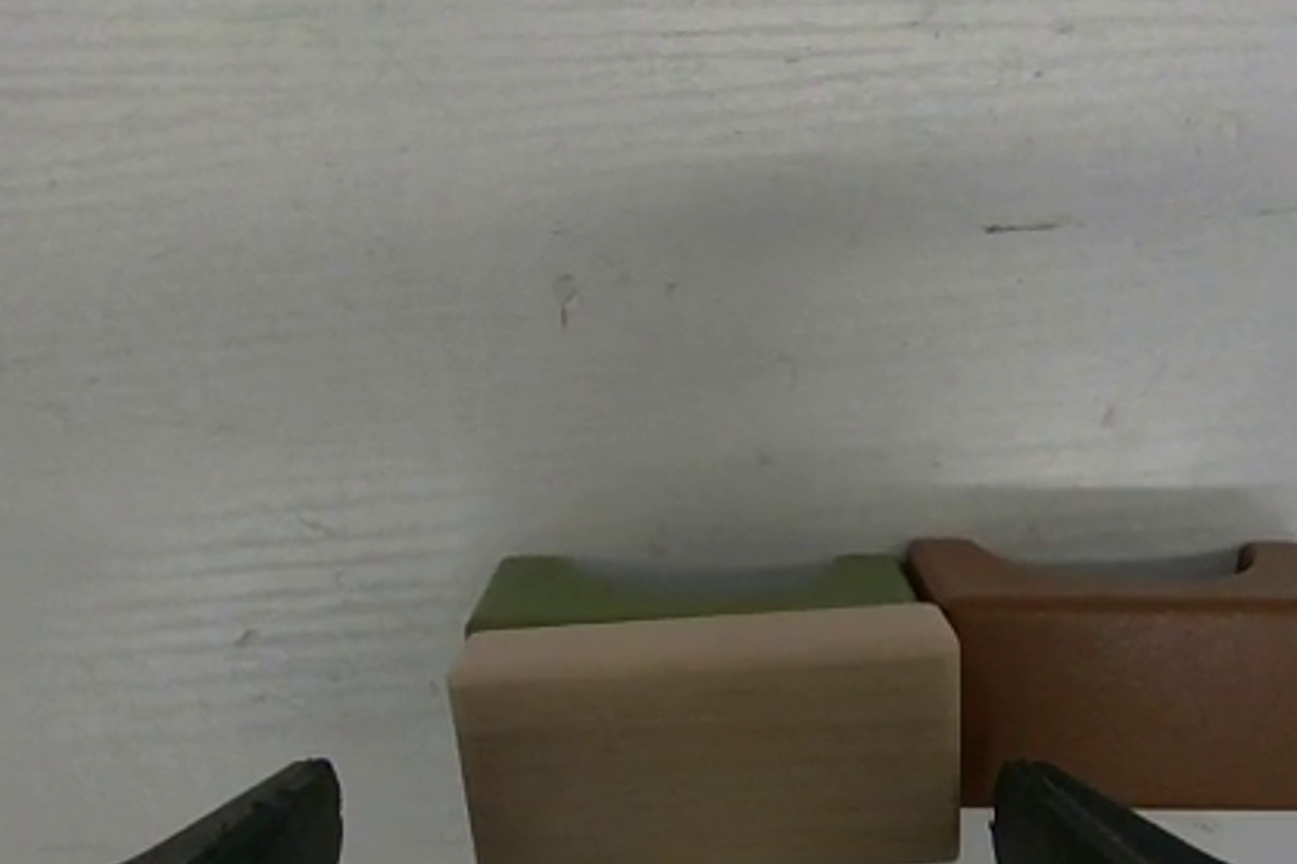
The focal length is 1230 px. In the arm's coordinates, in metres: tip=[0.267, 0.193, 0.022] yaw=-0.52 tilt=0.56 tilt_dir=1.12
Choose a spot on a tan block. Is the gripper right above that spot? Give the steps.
Tan block: at (734, 740)
Going straight down, the gripper lands at: (674, 765)
Error right in the picture ≈ 0.007 m
Error up in the picture ≈ 0.006 m
Picture right, in the arm's axes = (cos(yaw), sin(yaw)) = (cos(-0.52), sin(-0.52)) = (0.868, -0.497)
Picture up, in the arm's axes = (-sin(yaw), cos(yaw)) = (0.497, 0.868)
Move = error right · picture right + error up · picture up = 0.007 · (0.868, -0.497) + 0.006 · (0.497, 0.868) = (0.009, 0.002) m
Goal = tip + move = (0.267, 0.193) + (0.009, 0.002) = (0.276, 0.195) m
Distance to move = √(0.009² + 0.002²) = 0.009 m
Lined up (within 0.02 m)? 0.009 < 0.02, so yes
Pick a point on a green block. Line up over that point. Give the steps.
Green block: at (531, 591)
Going straight down, the gripper lands at: (674, 765)
Error right in the picture ≈ -0.021 m
Error up in the picture ≈ 0.016 m
Picture right, in the arm's axes = (cos(yaw), sin(yaw)) = (cos(-0.52), sin(-0.52)) = (0.868, -0.497)
Picture up, in the arm's axes = (-sin(yaw), cos(yaw)) = (0.497, 0.868)
Move = error right · picture right + error up · picture up = -0.021 · (0.868, -0.497) + 0.016 · (0.497, 0.868) = (-0.010, 0.024) m
Goal = tip + move = (0.267, 0.193) + (-0.010, 0.024) = (0.257, 0.217) m
Distance to move = √((-0.010)² + 0.024²) = 0.026 m
Lined up before the move (within 0.02 m)? 0.026 ≥ 0.02, so no
